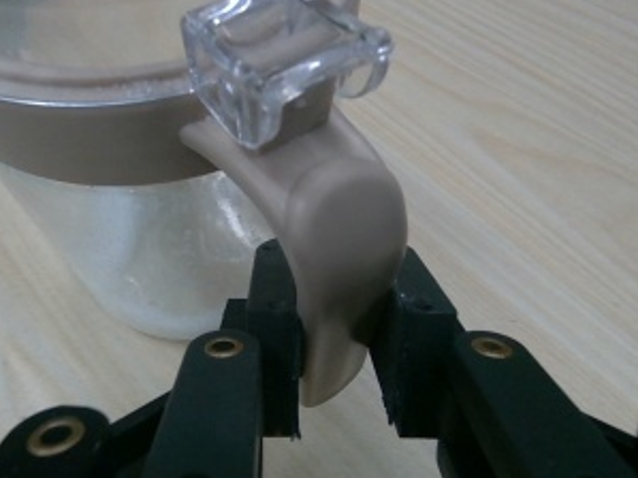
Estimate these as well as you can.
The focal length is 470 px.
Is distance camera to the point at (415, 459) smaller than 18 cm? Return a boolean.
=> true
Going by depth from the camera, is the point at (491, 30) the nearer one relative to the point at (587, 141)? Return a boolean.
=> false
I need the actual distance from the point at (624, 137) to the point at (572, 395), not the on-screen one. Use a full sentence.
=> A string stretched from the point at (624, 137) to the point at (572, 395) would measure 11.6 cm.
What's the z-distance of the point at (400, 80) from the camera? Use a full sentence.
=> From the lens, the point at (400, 80) is about 20.4 cm away.
Ranking the point at (572, 395) and the point at (500, 201) by distance from the camera, which comes out farther? Use a full sentence.
=> Of the point at (572, 395) and the point at (500, 201), the more distant from the viewpoint is the point at (500, 201).
How far from the camera would you say the point at (624, 137) is? Use a full sentence.
=> From the viewpoint of this photo, the point at (624, 137) is 19.6 cm away.
Tell me the distance between the point at (491, 30) and the point at (500, 201). Use a full sentence.
=> The 3D distance between the point at (491, 30) and the point at (500, 201) comes to 10.4 cm.
